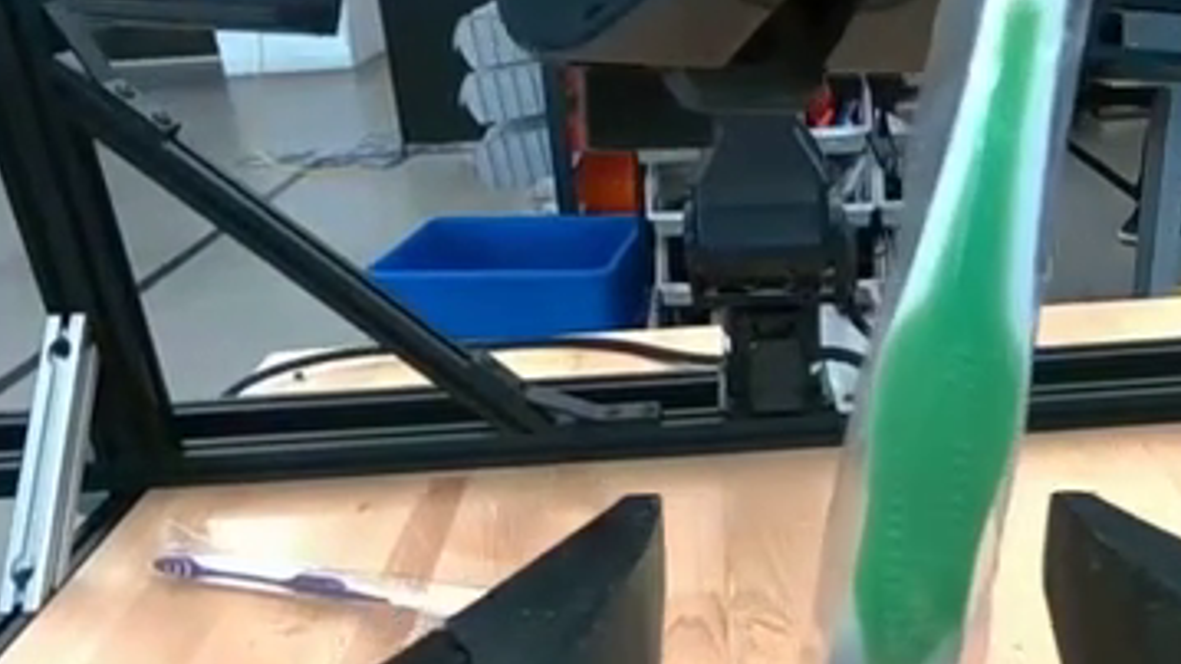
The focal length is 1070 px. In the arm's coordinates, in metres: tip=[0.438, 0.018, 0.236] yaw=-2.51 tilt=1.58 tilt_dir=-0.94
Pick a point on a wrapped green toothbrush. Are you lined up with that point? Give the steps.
Wrapped green toothbrush: at (958, 320)
Going straight down, the gripper lands at: (850, 532)
Gap right in the image ≈ 0.007 m
Gap up in the image ≈ -0.020 m (as if seen from straight overhead; perspective puts the point's pixel above the landing spot)
Image right, in the arm's axes = (cos(yaw), sin(yaw)) = (cos(-2.51), sin(-2.51)) = (-0.807, -0.590)
Image up, in the arm's axes = (-sin(yaw), cos(yaw)) = (0.590, -0.807)
Move = gap right · image right + gap up · image up = 0.007 · (-0.807, -0.590) + (-0.020) · (0.590, -0.807) = (-0.017, 0.012) m
New position = tip + move = (0.438, 0.018) + (-0.017, 0.012) = (0.421, 0.030) m
Length of the move = √((-0.017)² + 0.012²) = 0.021 m
Lined up (within 0.02 m)? 0.021 ≥ 0.02, so no
